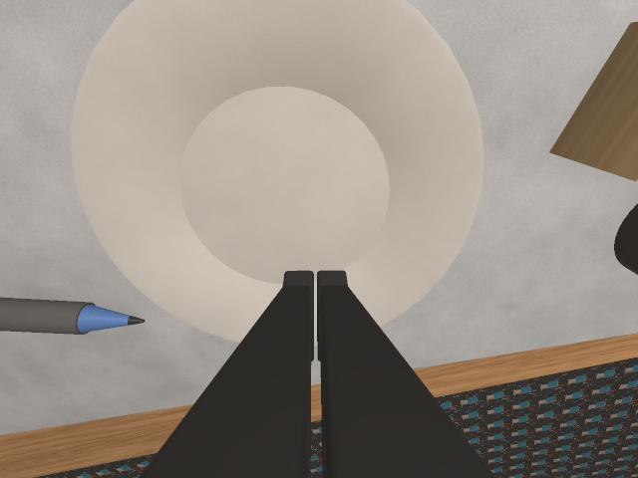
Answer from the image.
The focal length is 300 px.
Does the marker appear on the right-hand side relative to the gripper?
No
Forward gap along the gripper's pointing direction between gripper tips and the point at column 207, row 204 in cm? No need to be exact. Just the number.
6
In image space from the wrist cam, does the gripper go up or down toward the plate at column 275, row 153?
up
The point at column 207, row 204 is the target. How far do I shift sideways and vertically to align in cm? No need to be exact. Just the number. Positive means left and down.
5, -1
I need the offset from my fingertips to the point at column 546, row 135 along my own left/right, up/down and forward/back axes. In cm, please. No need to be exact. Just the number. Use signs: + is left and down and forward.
-11, -4, 7
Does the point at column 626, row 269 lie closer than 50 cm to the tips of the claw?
Yes
